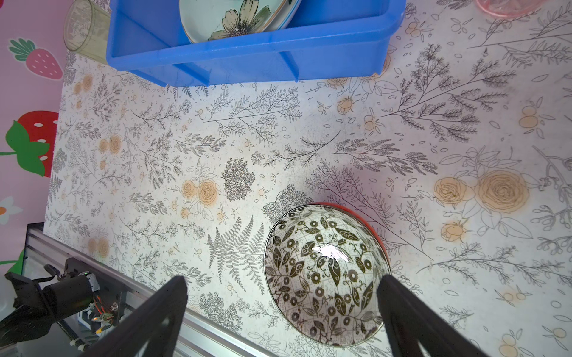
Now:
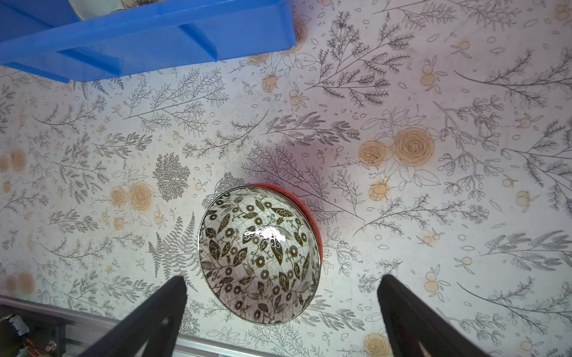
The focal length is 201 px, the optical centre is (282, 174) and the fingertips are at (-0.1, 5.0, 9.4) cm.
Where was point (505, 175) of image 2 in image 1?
out of view
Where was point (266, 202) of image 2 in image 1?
[331, 221]
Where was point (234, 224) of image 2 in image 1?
[296, 236]
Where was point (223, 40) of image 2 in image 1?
[308, 63]
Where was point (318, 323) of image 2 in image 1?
[364, 354]
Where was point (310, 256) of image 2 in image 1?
[374, 286]
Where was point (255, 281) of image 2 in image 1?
[309, 296]
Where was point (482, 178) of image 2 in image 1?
out of view
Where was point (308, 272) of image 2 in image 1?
[372, 302]
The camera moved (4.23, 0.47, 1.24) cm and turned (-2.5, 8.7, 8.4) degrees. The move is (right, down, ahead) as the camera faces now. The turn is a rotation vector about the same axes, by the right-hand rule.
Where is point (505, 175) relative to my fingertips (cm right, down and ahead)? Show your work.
Same point in image 1: out of view, so can't triangulate
Depth ~ 19.6 cm
Right of the camera = (x - centre x) * depth / focal length = (505 - 282) * 19.6 / 201 = 21.7 cm
Down from the camera = (y - centre y) * depth / focal length = (175 - 174) * 19.6 / 201 = 0.1 cm
From the fingertips = (right, down, depth) - fingertips = (21.7, 0.1, 19.6) - (-0.1, 5.0, 9.4) = (21.8, -4.9, 10.2) cm
Between the fingers? no
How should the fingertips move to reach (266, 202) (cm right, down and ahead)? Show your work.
Same point in image 1: (331, 221)
Lens distortion: small
With the camera's turn undone = (331, 221) rotated by (2.5, -8.7, -8.4) degrees = (305, 206)
Shift in x = 305 - 266 = 39 px
Pixels from centre = 305 - 282 = 23 px
Depth = (focal length * move right - pixels from centre * move ahead) / shift = (201 * 4.23 - 23 * 1.24) / 39 = (850.23 - 28.52) / 39 = 821.71 / 39 = 21.1 cm
Right of the camera = (x - centre x) * depth / focal length = (266 - 282) * 21.1 / 201 = -1.7 cm
Down from the camera = (y - centre y) * depth / focal length = (202 - 174) * 21.1 / 201 = 2.9 cm
From the fingertips = (right, down, depth) - fingertips = (-1.7, 2.9, 21.1) - (-0.1, 5.0, 9.4) = (-1.6, -2.1, 11.7) cm
Between the fingers? no
